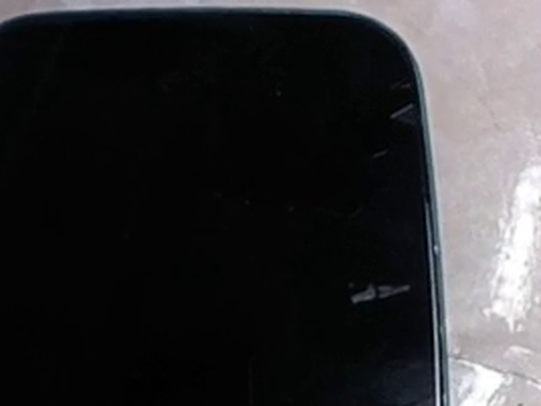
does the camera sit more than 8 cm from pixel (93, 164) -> Yes
